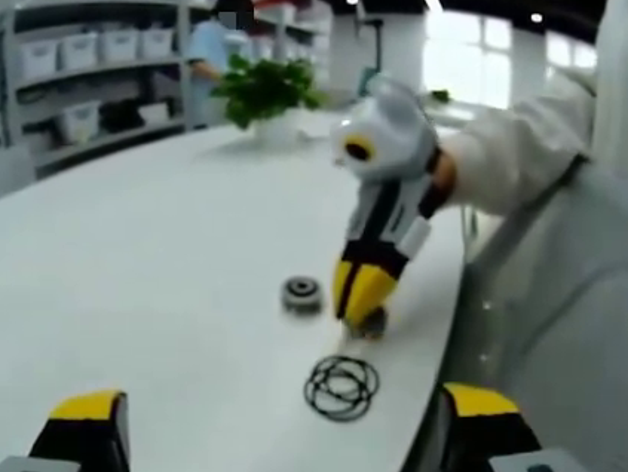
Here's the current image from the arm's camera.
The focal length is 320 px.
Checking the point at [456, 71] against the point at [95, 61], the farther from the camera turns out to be the point at [456, 71].
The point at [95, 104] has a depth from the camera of 6 ft.
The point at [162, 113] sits 8 ft from the camera.
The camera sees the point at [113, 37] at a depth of 5 ft.
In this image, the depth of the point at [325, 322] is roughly 1 ft.
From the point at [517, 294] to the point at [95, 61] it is 8 ft.
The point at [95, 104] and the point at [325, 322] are 8 ft apart.
